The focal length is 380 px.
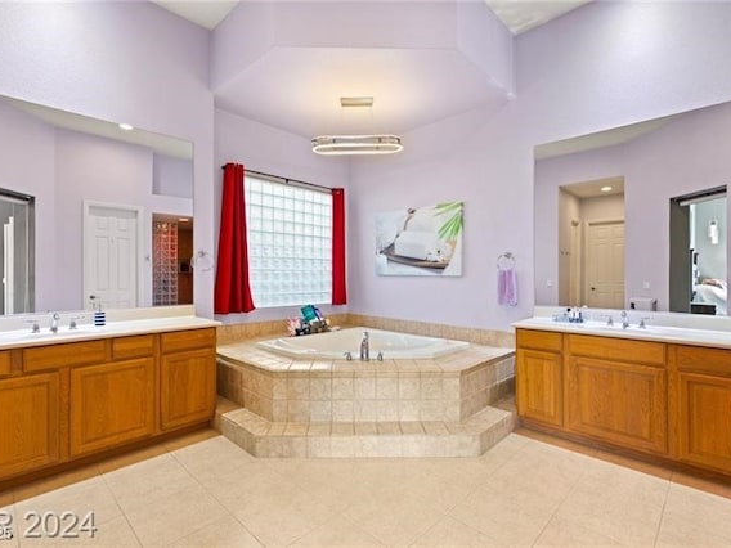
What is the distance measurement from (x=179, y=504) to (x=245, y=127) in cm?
343

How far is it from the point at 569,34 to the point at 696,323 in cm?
248

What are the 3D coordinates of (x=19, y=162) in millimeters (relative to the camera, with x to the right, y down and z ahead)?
(-2315, -745, 2455)

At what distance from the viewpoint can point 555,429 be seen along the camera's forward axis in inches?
111

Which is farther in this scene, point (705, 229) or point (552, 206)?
point (552, 206)

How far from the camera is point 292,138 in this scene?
4.39 metres

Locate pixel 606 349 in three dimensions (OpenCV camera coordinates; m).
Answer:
(1.61, 0.50, 2.59)

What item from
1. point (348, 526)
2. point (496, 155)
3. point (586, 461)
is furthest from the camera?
point (496, 155)

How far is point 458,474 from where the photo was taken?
2.32m

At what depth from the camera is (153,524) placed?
1.82 meters

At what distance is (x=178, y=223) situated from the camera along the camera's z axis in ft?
10.7

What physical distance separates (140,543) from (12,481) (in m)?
1.07

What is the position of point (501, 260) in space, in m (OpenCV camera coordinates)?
(1.30, -0.13, 3.68)

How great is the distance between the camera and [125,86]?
9.61 ft

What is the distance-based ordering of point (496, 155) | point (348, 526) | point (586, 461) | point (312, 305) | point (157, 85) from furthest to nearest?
point (312, 305), point (496, 155), point (157, 85), point (586, 461), point (348, 526)

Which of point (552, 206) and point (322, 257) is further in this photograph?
point (322, 257)

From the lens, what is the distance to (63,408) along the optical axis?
2195mm

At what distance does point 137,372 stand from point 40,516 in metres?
0.86

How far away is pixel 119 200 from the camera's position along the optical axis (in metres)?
2.87

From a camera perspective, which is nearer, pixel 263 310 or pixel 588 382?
pixel 588 382

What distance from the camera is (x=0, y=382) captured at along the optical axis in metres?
1.99

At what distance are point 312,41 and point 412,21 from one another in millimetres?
745

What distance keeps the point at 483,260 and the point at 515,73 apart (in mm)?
1740
